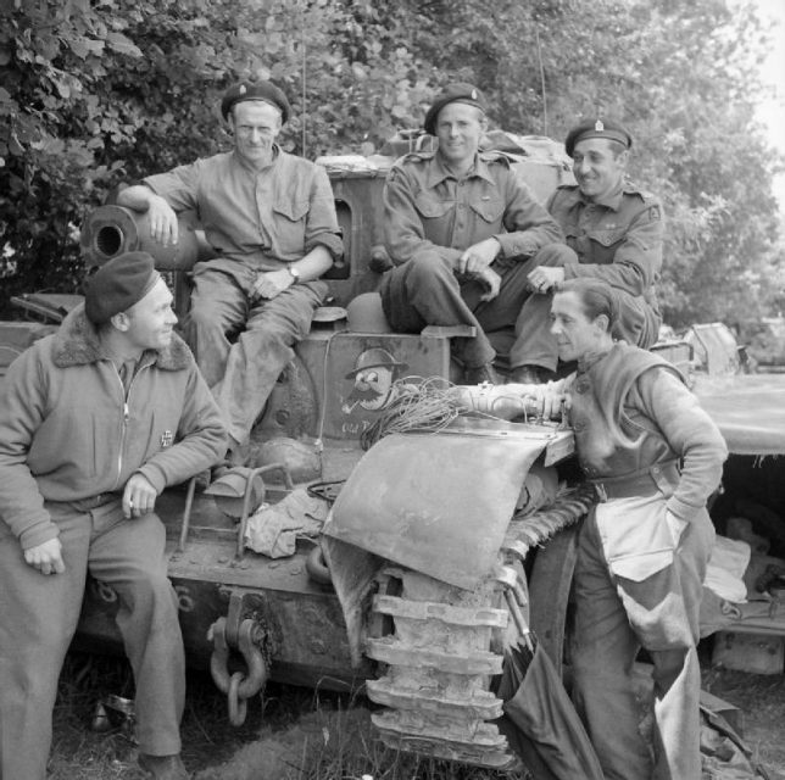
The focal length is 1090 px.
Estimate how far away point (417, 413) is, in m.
3.86
